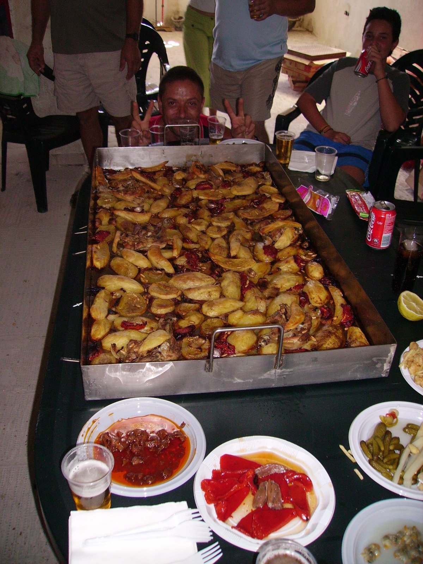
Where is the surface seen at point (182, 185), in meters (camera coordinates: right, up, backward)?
(-0.18, 0.59, -2.71)

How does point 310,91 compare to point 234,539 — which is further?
point 310,91

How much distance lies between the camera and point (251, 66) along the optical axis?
4.07 m

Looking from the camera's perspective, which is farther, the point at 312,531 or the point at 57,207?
the point at 57,207

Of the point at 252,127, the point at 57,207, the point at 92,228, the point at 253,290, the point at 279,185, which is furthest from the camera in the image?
the point at 57,207

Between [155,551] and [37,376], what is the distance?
79.9 inches

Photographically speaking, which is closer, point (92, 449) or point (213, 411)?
point (92, 449)

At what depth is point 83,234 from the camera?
225 cm

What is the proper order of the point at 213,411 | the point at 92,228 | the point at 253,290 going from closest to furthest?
the point at 213,411 < the point at 253,290 < the point at 92,228

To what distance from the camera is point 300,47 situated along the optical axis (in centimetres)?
880

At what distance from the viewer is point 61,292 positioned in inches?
73.4

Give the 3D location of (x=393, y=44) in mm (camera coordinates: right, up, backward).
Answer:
(1369, 1782, -3348)

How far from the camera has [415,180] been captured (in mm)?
4578

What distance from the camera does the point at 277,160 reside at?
2.73 meters

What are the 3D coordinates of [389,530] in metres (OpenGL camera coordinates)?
(0.45, -0.63, -1.13)

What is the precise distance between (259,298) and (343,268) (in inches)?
14.9

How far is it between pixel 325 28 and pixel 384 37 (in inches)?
316

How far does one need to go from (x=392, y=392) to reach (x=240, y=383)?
0.52 meters

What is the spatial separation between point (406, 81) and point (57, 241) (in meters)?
3.25

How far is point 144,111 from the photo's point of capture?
486cm

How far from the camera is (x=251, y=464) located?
4.06 feet

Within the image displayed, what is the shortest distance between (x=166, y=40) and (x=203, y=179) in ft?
29.8

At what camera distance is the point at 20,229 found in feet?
13.8
